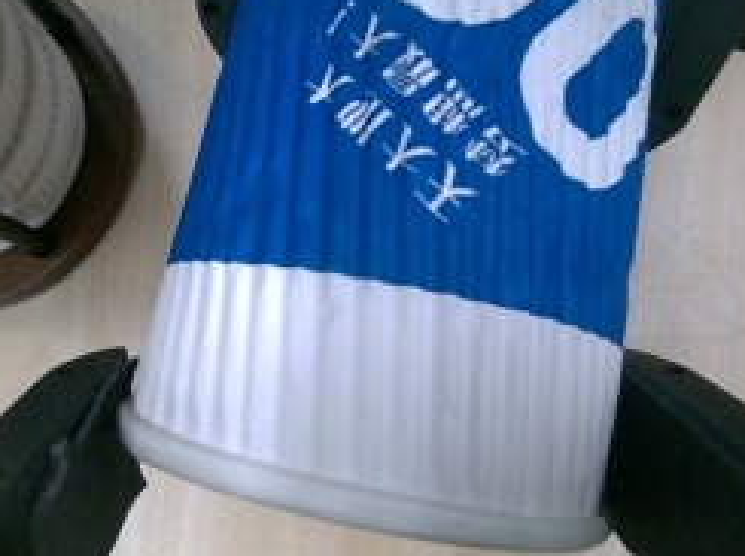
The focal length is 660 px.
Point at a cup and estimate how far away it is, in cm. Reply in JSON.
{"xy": [399, 256], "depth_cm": 6.0}
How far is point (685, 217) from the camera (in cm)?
19.7
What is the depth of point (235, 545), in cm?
19.8
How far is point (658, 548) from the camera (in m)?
0.07
